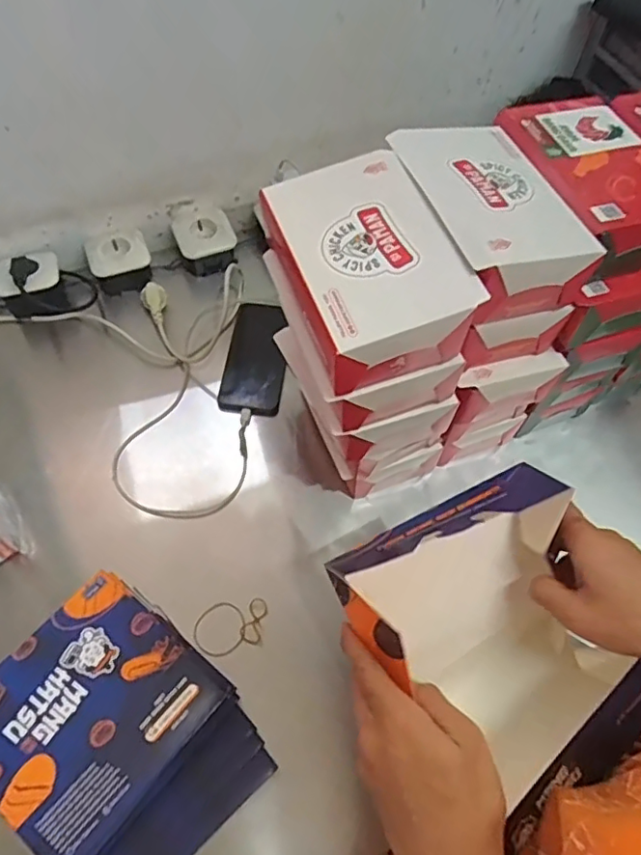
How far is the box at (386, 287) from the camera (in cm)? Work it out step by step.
Endpoints: (335, 163), (423, 368)
True span ≈ 18.0 cm
Apparent span = √((423 - 335)² + (368 - 163)²) = 223 px
Focal length ≈ 580 px
Depth = focal length · true span / apparent span = 580 · 18.0 / 223 = 46.8 cm
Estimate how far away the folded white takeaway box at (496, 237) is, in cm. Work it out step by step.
Endpoints: (463, 127), (552, 309)
True span ≈ 17.5 cm
Apparent span = √((552 - 463)² + (309 - 127)²) = 203 px
Depth = focal length · true span / apparent span = 580 · 17.5 / 203 = 50.0 cm
